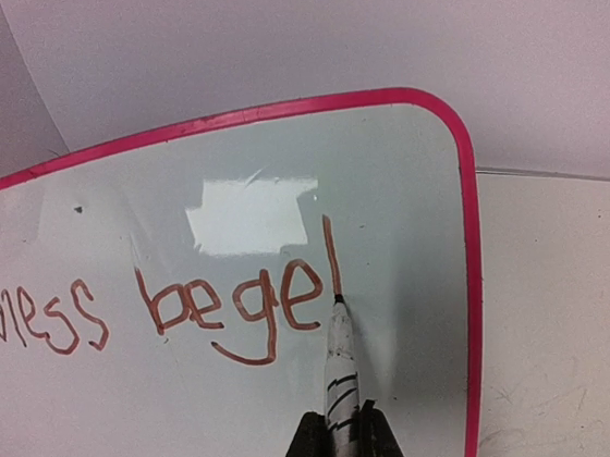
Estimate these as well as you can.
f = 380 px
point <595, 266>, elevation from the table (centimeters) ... 0.0
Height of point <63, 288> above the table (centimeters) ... 20.6
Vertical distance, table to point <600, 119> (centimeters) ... 7.7
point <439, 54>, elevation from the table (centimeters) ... 15.2
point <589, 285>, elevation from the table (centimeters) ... 0.0
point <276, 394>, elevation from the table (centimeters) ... 15.7
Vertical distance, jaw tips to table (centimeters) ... 20.0
